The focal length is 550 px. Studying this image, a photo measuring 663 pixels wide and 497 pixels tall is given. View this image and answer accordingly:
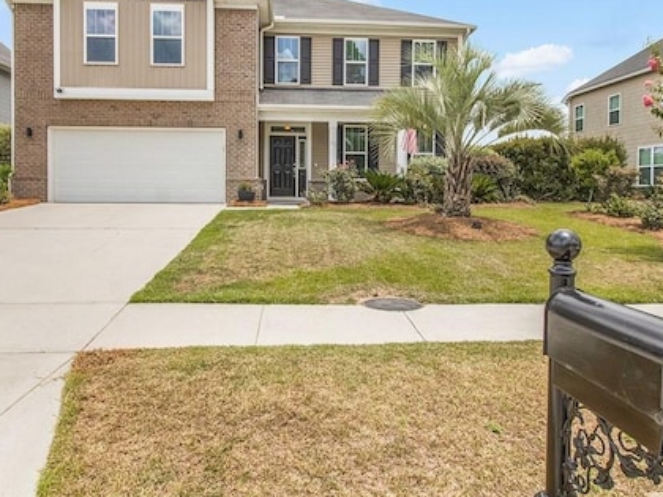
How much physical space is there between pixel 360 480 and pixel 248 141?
1463 centimetres

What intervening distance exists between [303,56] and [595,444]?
57.9 ft

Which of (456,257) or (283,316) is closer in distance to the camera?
(283,316)

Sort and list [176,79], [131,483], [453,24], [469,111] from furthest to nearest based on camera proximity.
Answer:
1. [453,24]
2. [176,79]
3. [469,111]
4. [131,483]

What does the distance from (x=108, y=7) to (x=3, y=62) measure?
10.5 metres

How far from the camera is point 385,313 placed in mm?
6023

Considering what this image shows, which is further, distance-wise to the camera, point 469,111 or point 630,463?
point 469,111

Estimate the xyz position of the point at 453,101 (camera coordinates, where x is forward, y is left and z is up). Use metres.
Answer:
(10.78, -2.40, 2.90)

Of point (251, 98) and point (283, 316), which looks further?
point (251, 98)

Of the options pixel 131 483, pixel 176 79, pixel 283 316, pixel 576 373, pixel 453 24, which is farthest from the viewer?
pixel 453 24

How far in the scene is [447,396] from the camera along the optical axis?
3.75 meters

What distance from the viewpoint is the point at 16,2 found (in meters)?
15.6

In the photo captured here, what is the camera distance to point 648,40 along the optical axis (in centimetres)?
924

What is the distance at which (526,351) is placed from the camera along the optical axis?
474cm

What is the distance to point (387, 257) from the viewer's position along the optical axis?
8.35m

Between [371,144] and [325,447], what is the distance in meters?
16.8

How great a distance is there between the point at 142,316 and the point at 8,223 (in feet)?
26.0

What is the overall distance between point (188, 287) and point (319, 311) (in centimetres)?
187

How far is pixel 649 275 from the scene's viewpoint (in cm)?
784

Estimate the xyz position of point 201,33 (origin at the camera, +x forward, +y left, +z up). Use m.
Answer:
(15.76, 3.86, 6.36)

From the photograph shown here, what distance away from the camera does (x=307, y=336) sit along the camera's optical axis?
5.11m

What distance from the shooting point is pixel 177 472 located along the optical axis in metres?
2.82

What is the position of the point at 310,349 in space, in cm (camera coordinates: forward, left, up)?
(469, 19, -85)
